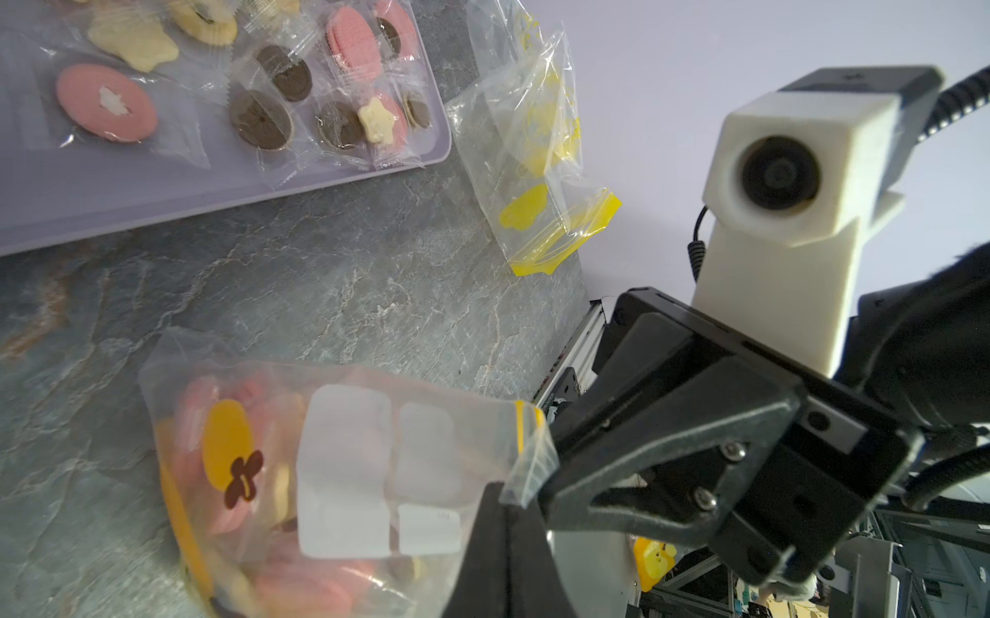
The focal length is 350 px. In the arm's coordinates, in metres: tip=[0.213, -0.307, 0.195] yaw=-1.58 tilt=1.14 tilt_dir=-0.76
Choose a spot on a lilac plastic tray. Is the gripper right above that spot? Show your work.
Lilac plastic tray: at (104, 185)
Where the gripper would land: (499, 501)
Error right in the picture ~ -0.071 m
Error up in the picture ~ 0.114 m
Picture right, in the arm's axes = (cos(yaw), sin(yaw)) = (cos(-1.58), sin(-1.58)) = (-0.009, -1.000)
Picture up, in the arm's axes = (-sin(yaw), cos(yaw)) = (1.000, -0.009)
Move = error right * picture right + error up * picture up = -0.071 * (-0.009, -1.000) + 0.114 * (1.000, -0.009) = (0.115, 0.070) m
Goal = tip + move = (0.213, -0.307) + (0.115, 0.070) = (0.328, -0.237) m
Distance to move = sqrt(0.115**2 + 0.070**2) = 0.135 m
Lined up (within 0.02 m)? 0.135 >= 0.02, so no
